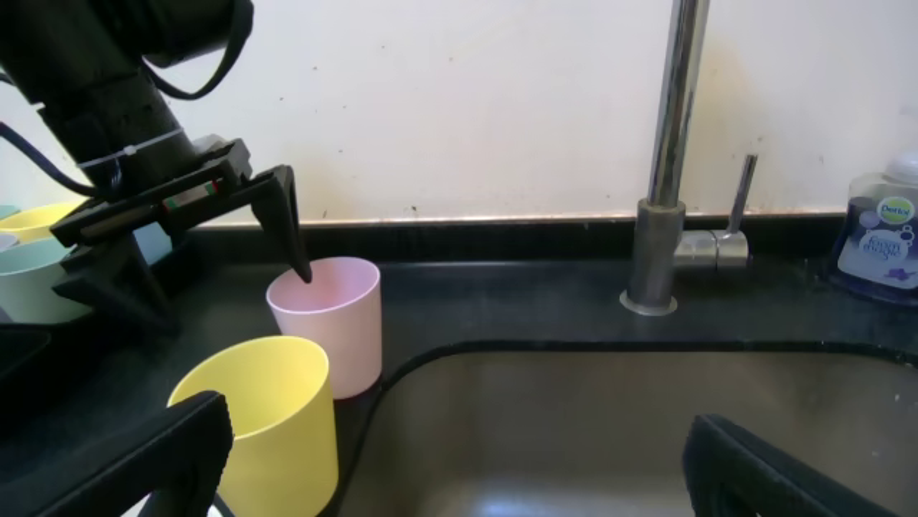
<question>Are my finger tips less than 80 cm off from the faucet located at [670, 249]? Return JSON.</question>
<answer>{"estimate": true}</answer>
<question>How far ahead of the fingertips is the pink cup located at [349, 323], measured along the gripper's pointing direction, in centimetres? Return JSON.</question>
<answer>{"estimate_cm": 17.7}</answer>
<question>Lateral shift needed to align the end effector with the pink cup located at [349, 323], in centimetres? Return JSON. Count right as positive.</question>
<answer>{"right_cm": -7.3}</answer>
